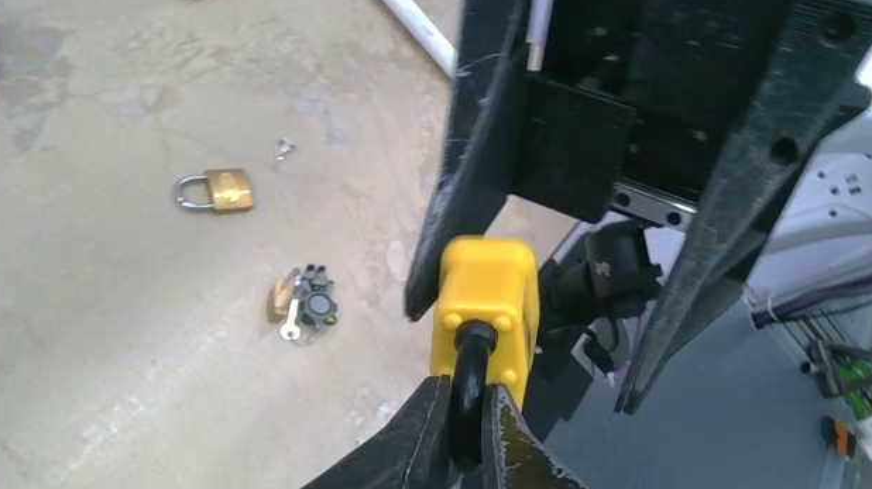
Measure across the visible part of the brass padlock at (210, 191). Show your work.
Physical size ≈ 5.8 cm
Endpoints: (175, 193), (249, 189)
Size in pixels = √((249 - 175)² + (193 - 189)²) = 74 px
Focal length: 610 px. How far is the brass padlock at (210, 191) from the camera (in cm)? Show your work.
Distance = focal length × physical size / size in pixels = 610 × 5.8 / 74 = 47.8 cm
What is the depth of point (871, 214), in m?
0.47
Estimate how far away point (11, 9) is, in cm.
47.0
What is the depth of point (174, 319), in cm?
46.5
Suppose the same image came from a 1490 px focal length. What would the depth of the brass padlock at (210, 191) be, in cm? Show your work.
Distance = focal length × physical size / size in pixels = 1490 × 5.8 / 74 = 116.8 cm
